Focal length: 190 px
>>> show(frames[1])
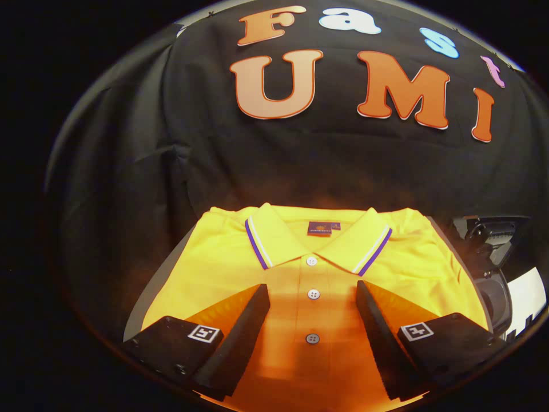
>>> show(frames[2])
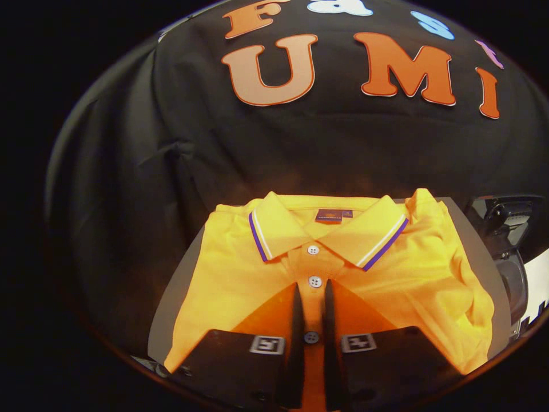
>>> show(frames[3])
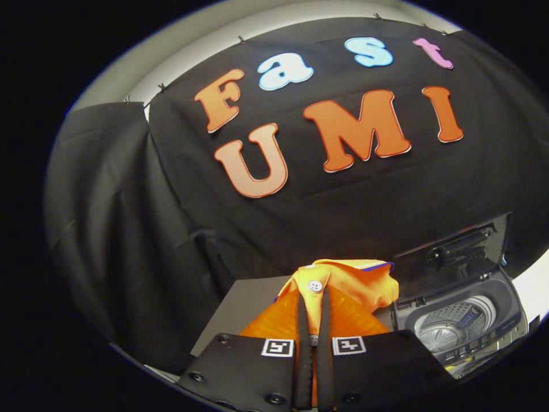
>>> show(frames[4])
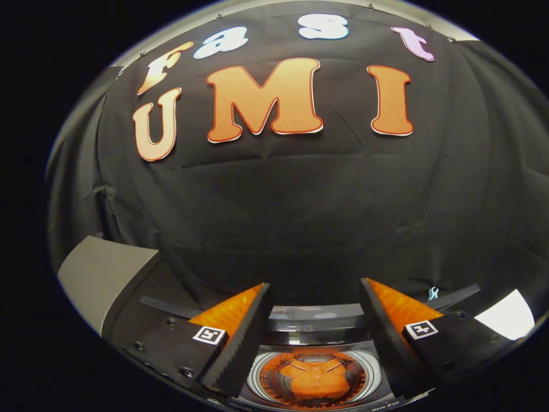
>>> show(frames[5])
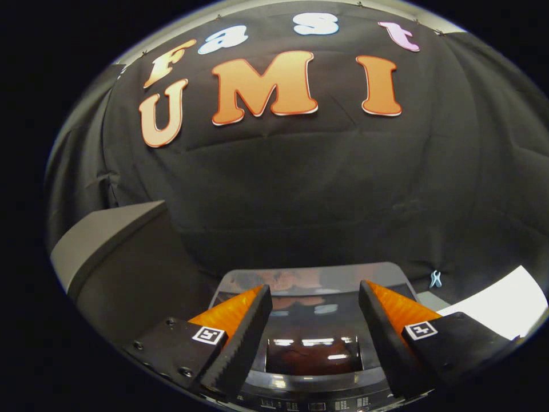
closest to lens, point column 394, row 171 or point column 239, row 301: point column 239, row 301
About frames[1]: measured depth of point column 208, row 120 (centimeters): 63.9
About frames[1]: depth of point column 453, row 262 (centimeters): 14.0
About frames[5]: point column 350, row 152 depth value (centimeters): 58.9
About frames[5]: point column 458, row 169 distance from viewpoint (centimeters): 50.7
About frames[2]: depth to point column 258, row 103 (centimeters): 55.5
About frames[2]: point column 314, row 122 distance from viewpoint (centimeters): 55.9
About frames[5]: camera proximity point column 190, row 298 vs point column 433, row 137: point column 190, row 298
